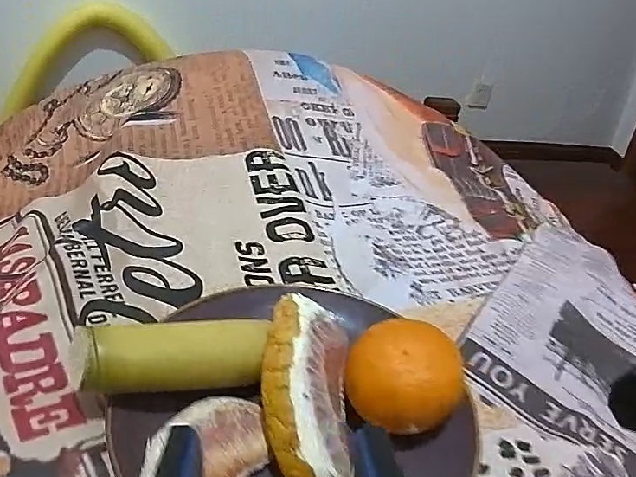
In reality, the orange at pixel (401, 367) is 0.061 m wide.
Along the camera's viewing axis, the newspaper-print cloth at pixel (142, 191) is 0.435 m out.
